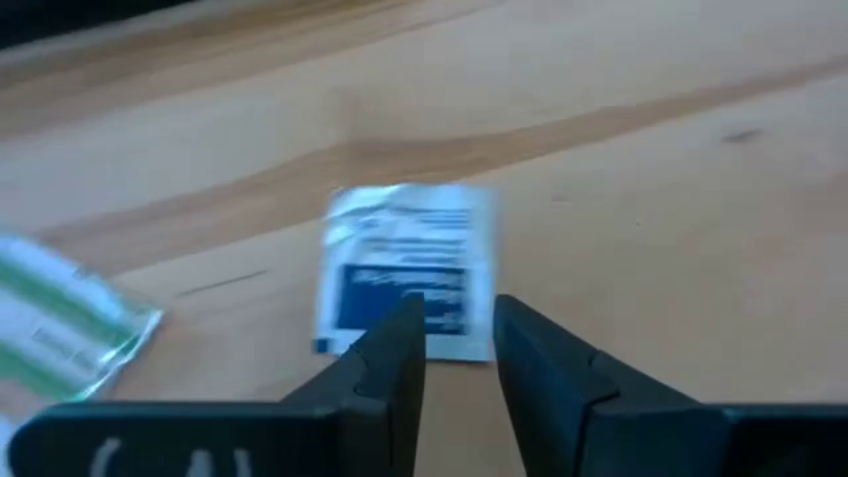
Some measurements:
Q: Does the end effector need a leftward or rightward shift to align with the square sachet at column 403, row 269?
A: Left!
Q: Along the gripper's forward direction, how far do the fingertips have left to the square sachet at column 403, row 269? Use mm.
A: About 19 millimeters along the axis.
